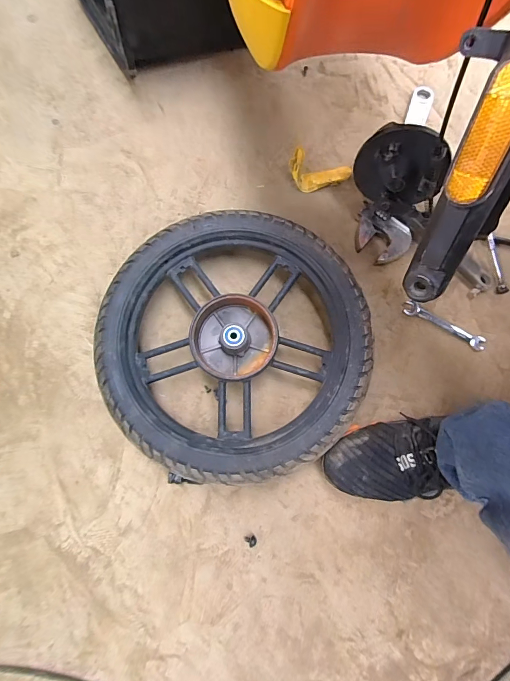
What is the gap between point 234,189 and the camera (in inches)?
22.95

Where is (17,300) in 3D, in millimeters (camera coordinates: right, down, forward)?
(-390, -66, 554)

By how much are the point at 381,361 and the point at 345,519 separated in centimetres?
23.4

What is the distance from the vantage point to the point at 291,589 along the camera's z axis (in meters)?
0.45

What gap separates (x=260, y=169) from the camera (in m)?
0.59

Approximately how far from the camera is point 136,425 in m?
0.43

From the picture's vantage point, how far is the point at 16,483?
491 mm

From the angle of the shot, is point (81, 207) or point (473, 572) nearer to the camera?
point (473, 572)

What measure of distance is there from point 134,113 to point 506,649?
1.00 m

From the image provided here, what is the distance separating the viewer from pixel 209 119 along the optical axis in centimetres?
61.4

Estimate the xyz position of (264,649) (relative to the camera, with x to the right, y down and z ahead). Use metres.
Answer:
(0.012, 0.398, 0.434)

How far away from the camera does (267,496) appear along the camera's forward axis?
0.48 metres

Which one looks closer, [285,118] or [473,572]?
[473,572]

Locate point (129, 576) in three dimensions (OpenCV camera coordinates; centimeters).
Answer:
(-17.0, 32.0, 45.7)

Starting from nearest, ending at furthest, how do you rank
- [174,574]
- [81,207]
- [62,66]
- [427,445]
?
[427,445] → [174,574] → [81,207] → [62,66]

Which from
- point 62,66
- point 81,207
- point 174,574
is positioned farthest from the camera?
point 62,66

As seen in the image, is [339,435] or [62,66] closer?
[339,435]

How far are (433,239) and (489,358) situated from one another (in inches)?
14.52

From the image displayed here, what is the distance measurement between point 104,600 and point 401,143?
72.3cm

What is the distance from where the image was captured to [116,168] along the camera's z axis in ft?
1.96

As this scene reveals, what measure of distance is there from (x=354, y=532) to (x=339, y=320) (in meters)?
0.29

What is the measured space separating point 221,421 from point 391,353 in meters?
0.28

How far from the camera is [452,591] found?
451 mm
